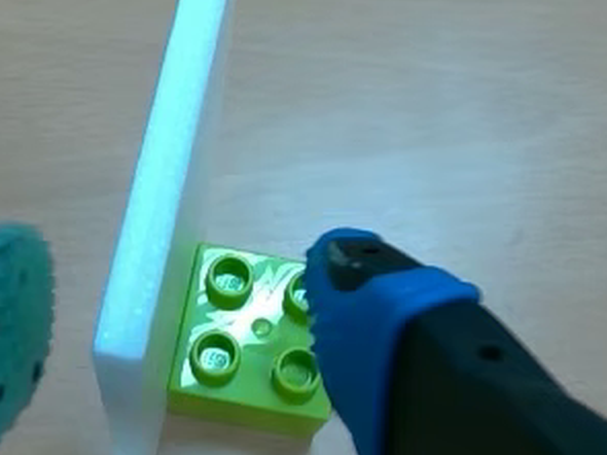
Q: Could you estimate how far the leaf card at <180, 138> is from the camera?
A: 0.097 metres
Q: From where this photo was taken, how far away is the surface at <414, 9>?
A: 0.239 metres
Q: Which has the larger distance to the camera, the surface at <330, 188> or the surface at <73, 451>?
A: the surface at <330, 188>
